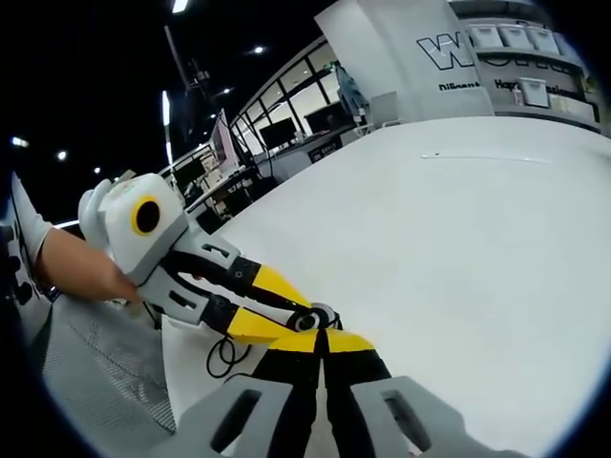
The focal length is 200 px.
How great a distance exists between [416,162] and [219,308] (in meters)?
0.41

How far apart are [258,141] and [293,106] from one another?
3.966 feet

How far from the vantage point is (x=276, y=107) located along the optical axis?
3.77 metres

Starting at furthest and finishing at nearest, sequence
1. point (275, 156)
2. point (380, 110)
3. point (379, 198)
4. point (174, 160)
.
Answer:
1. point (174, 160)
2. point (275, 156)
3. point (380, 110)
4. point (379, 198)

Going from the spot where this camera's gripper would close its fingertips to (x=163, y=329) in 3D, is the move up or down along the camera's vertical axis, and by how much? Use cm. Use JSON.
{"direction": "down", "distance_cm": 9.7}

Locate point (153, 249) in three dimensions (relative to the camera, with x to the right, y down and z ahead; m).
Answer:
(-0.124, 0.012, 0.119)

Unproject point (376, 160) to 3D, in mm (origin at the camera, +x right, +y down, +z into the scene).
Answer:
(156, -184, 466)

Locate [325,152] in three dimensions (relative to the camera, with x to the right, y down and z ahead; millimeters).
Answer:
(122, -913, 2121)

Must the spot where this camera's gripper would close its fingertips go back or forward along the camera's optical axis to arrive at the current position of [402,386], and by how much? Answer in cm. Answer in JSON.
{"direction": "back", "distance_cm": 7.7}

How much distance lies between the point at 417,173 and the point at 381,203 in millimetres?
112

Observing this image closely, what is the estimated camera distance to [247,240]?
0.38 m

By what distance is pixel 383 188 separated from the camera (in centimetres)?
31.8

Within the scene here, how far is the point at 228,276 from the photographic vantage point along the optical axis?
145 mm

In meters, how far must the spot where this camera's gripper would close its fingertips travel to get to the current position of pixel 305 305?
0.02

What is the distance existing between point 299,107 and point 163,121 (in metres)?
2.66

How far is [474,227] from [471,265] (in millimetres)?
54

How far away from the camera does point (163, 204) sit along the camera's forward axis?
0.12 metres

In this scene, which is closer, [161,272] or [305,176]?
[161,272]

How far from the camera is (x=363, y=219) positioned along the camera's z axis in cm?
26.2

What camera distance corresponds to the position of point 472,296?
10.8cm

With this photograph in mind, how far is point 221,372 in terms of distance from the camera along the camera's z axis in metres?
0.14

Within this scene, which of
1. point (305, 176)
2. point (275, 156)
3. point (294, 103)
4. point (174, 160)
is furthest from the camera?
point (174, 160)

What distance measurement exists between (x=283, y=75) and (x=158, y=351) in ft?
14.66

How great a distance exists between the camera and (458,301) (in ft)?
0.37

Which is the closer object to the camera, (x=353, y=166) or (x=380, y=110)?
(x=353, y=166)

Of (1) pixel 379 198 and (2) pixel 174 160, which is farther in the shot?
(2) pixel 174 160

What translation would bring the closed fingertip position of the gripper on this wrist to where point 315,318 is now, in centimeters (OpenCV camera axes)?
(-0.3, -0.1, 1.3)
